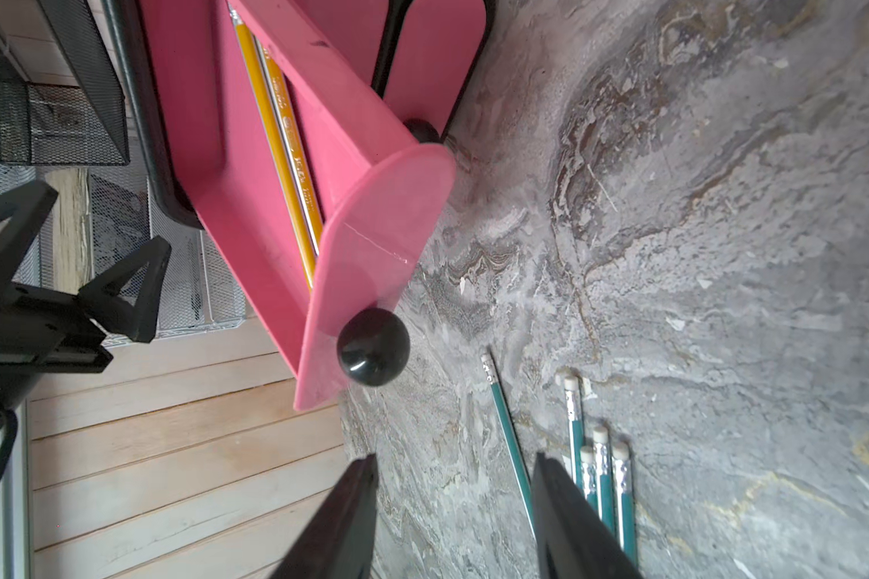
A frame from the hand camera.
The round black knob lies roughly 3 in from the fingertips.
